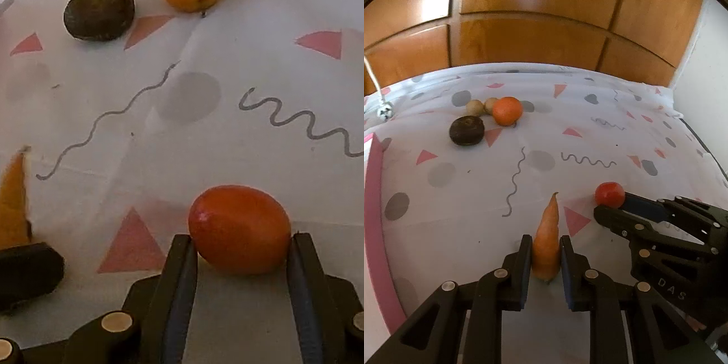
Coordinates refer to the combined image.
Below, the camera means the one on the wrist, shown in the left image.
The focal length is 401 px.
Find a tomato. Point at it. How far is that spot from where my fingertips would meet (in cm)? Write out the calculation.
Where the fingertips would meet: pixel (243, 248), depth ≈ 12.9 cm
Tomato: pixel (238, 220), depth ≈ 11.1 cm
Ahead = object depth − fingertip depth = 11.1 − 12.9 = -1.8 cm
Right of the fingertips ≈ -0.1 cm
Down from the fingertips ≈ -1.3 cm
Total distance = √(ahead² + right² + down²) = √((-1.8)² + (-0.1)² + (-1.3)²) = 2.2 cm
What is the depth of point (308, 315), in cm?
8.7
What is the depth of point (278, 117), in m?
0.164
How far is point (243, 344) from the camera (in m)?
0.107
